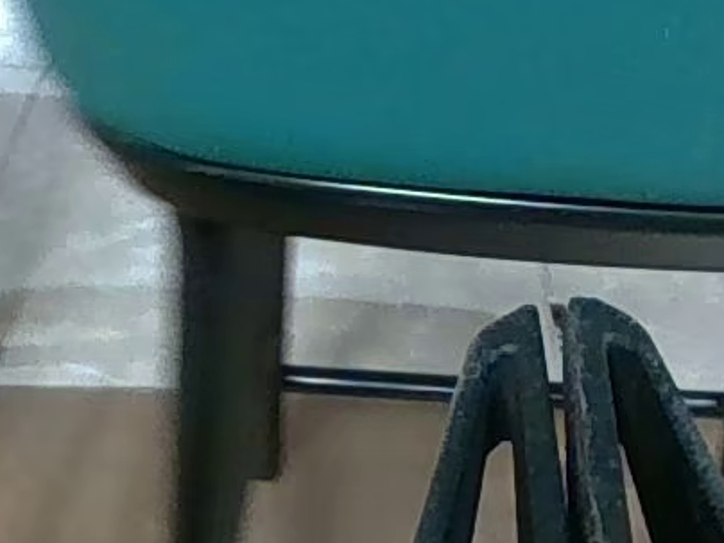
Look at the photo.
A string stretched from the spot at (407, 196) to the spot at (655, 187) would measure 72 mm.
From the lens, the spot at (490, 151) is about 322 mm away.
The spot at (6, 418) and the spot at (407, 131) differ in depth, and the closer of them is the spot at (407, 131).
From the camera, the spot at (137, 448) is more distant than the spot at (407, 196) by 635 mm.
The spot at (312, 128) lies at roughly 329 mm from the camera.
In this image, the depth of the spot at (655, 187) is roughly 324 mm.
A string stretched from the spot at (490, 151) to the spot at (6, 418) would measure 783 mm.
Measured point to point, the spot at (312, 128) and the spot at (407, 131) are 27 mm apart.
